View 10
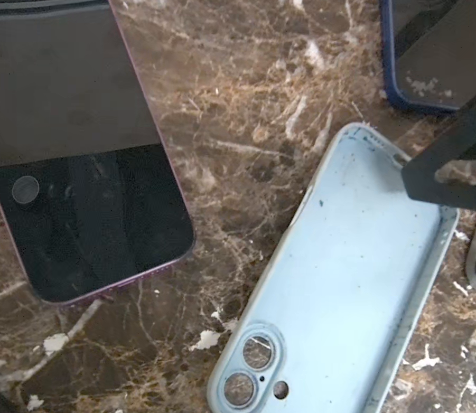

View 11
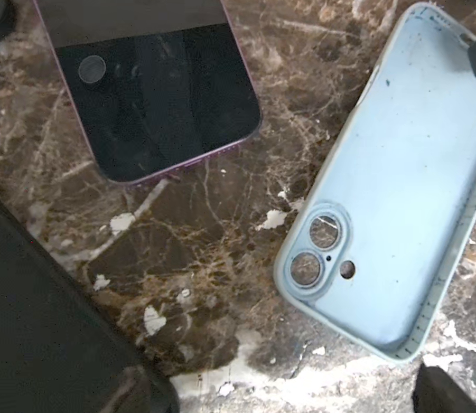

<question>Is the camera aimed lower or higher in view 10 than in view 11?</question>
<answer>higher</answer>
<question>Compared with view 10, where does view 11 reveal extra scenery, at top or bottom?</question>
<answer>bottom</answer>
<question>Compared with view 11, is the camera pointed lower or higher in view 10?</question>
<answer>higher</answer>
